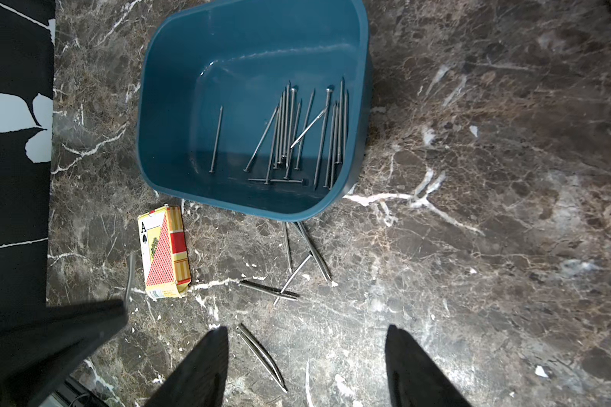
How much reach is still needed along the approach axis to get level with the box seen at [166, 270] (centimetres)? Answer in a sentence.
In the gripper's forward direction, the gap from the tips to the box seen at [166, 270] measures 18 centimetres.
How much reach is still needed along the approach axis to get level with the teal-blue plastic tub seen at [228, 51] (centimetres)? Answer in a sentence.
In the gripper's forward direction, the gap from the tips to the teal-blue plastic tub seen at [228, 51] measures 26 centimetres.
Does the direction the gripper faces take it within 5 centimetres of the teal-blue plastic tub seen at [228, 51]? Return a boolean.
False
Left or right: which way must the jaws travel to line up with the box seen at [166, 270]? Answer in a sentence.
In this image, the box seen at [166, 270] sits on the gripper's left.
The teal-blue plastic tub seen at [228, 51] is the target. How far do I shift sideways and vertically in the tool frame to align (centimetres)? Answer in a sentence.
The gripper should go 9 centimetres to the left and 9 centimetres up.
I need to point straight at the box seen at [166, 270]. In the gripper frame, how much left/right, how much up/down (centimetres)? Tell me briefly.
It's 17 centimetres to the left and 14 centimetres down.
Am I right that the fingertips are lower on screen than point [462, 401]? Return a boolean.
False.
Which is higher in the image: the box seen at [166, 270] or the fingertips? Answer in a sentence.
In the image, the box seen at [166, 270] appears higher than the fingertips.
